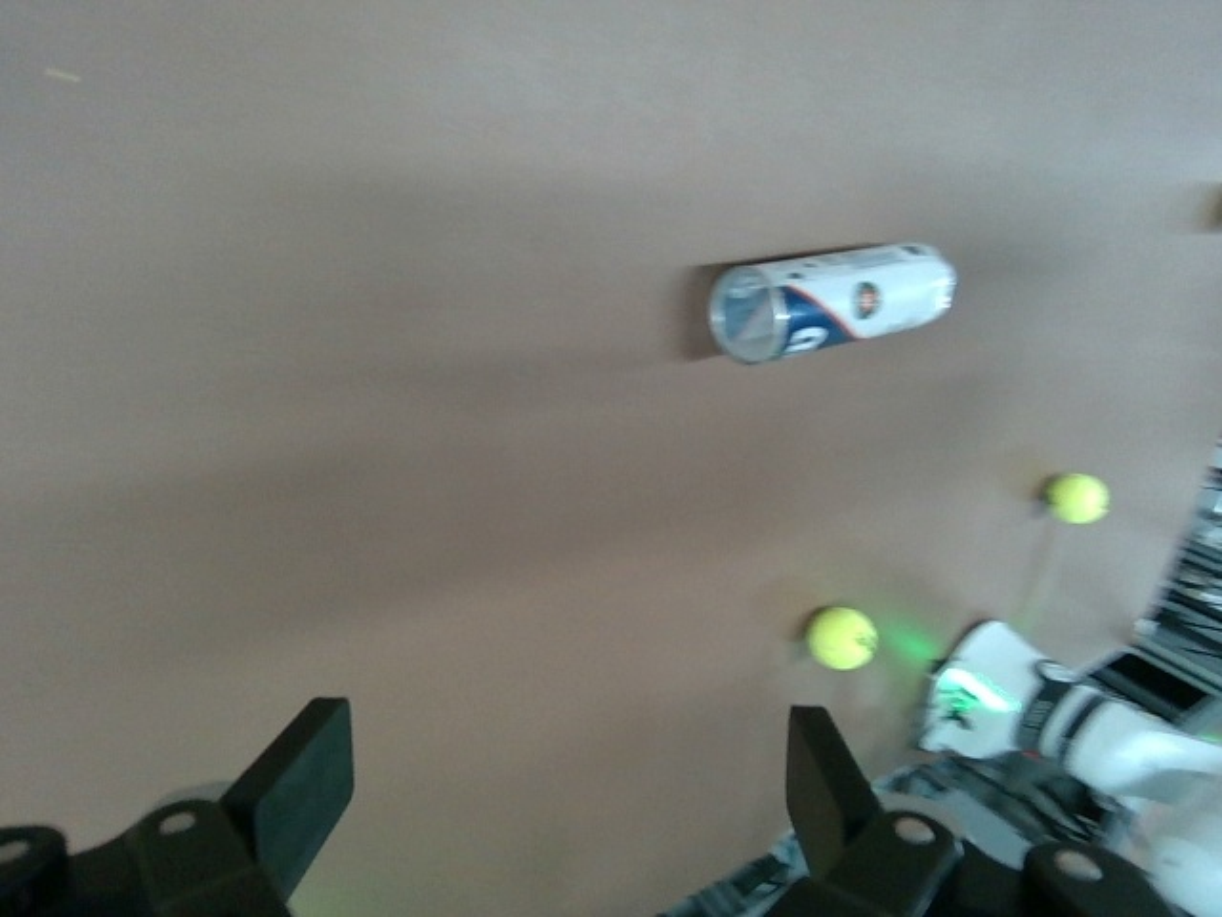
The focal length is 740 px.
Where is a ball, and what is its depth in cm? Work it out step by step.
Pixel: (842, 639)
Endpoints: (806, 639), (877, 639)
Size in the image = 877 - 806 = 71 px
Physical size ≈ 7.5 cm
Depth = focal length · physical size / size in the image = 740 · 7.5 / 71 = 78.2 cm
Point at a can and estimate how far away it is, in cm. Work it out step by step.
Pixel: (774, 310)
Endpoints: (825, 254), (840, 342)
Size in the image = √((840 - 825)² + (342 - 254)²) = 89 px
Physical size ≈ 7.0 cm
Depth = focal length · physical size / size in the image = 740 · 7.0 / 89 = 58.2 cm
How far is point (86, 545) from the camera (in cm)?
40.8
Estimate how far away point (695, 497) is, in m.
0.660
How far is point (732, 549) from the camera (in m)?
0.713
